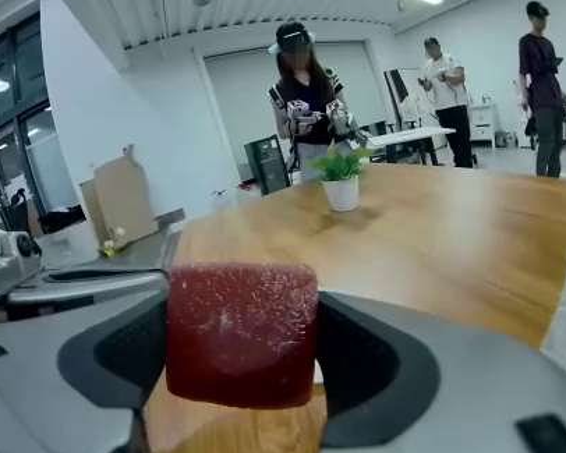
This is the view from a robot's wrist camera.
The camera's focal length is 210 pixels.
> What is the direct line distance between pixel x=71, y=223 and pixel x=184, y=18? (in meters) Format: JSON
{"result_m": 3.33}
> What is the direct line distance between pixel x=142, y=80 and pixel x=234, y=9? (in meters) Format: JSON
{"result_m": 1.67}
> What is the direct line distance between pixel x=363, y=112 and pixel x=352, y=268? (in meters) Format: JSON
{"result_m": 4.28}
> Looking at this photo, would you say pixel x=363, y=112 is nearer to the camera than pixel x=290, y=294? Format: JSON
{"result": false}
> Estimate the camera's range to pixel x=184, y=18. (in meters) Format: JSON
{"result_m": 1.74}
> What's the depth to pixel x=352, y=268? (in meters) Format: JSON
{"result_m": 0.39}
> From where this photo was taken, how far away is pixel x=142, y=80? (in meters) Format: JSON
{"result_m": 2.13}
